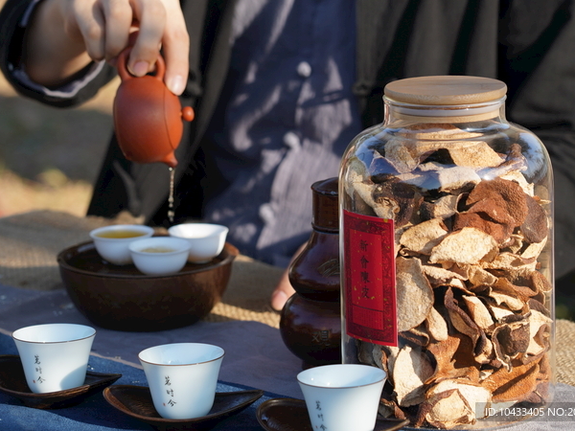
approx. length of the brown ceramic jar at pixel (317, 288) (centimetres) = 14.3
the brown clay kettle at pixel (147, 115) breadth (centimetres) = 6.5
longest side of the brown jar lid at pixel (446, 91) (centimetres) = 8.5
line length the brown ceramic jar at pixel (317, 288) to the ceramic saucer at pixel (18, 388) (centimetres) = 23.5
the brown ceramic jar at pixel (317, 288) camera distance (centimetres) = 115.4
